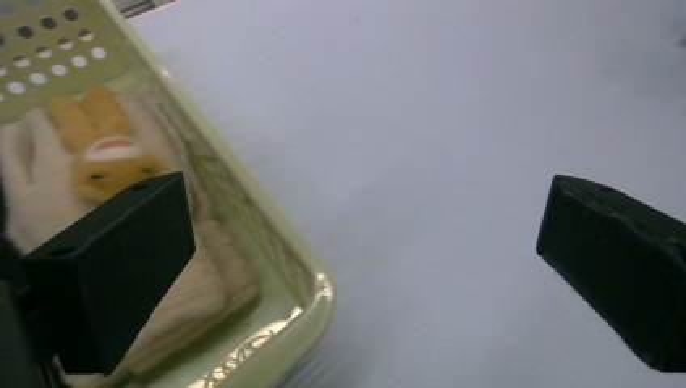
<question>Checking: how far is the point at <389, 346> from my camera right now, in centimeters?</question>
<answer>I'd estimate 18.8 centimeters.</answer>
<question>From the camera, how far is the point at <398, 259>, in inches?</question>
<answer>Somewhere near 8.3 inches.</answer>
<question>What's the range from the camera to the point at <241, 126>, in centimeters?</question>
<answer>About 26.1 centimeters.</answer>
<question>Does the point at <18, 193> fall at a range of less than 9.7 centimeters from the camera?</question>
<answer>No.</answer>
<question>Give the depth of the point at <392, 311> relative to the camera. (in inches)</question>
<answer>I'd say 7.7 inches.</answer>
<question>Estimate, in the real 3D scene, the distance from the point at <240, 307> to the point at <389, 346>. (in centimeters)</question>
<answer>I get 8.3 centimeters.</answer>
